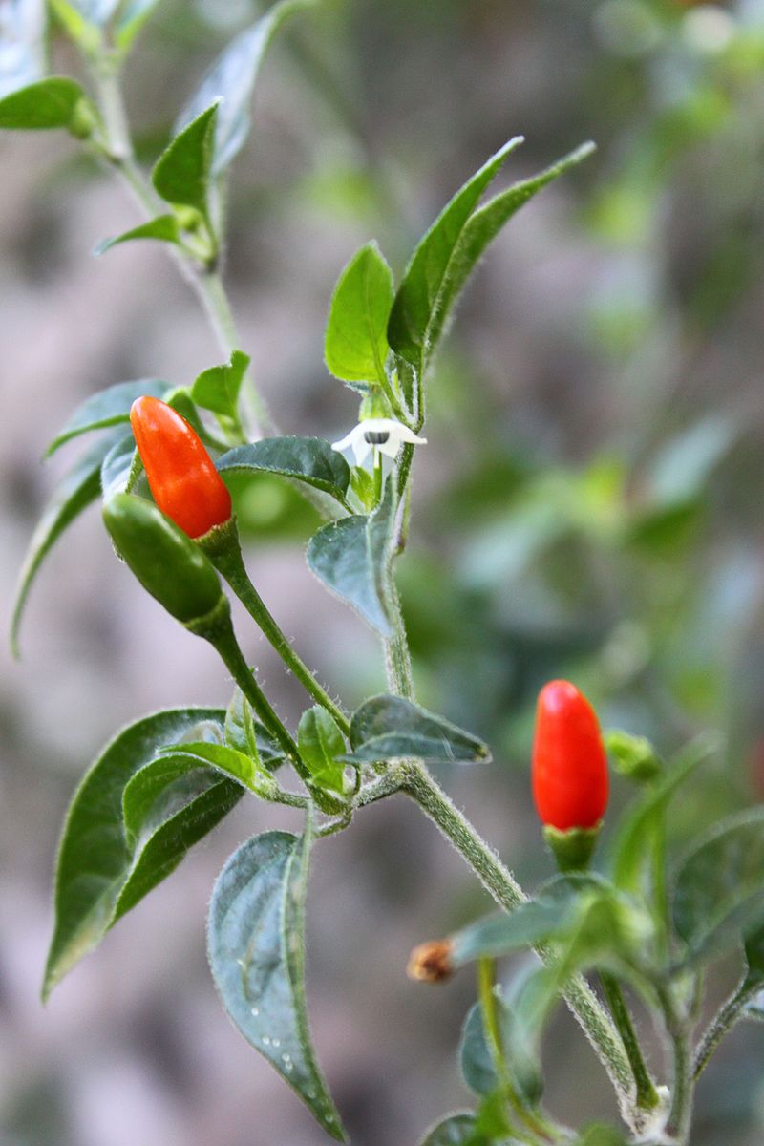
The green leaf at x=105, y=843 — how long is it?
A. 19 millimeters B. 11 millimeters C. 35 millimeters
Answer:
C.
Whats the length of the green unripe chili pepper at x=162, y=558
Answer:
14 millimeters
Determine the physical width of the green unripe chili pepper at x=162, y=558.
Answer:
6 millimeters
